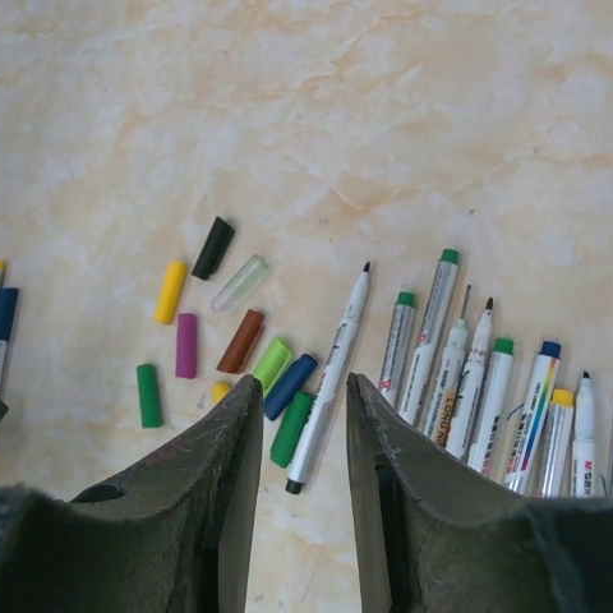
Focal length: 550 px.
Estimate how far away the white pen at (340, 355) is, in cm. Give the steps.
Real span ~ 12.8 cm
Edge pixels: (291, 493), (369, 275)
Span in pixels = sqrt((369 - 291)**2 + (493 - 275)**2) = 232 px
Distance from the camera = focal length * real span / span in pixels = 550 * 12.8 / 232 = 30.3 cm
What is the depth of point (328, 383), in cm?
30.6
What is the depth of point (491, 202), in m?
0.300
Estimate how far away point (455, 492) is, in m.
0.074
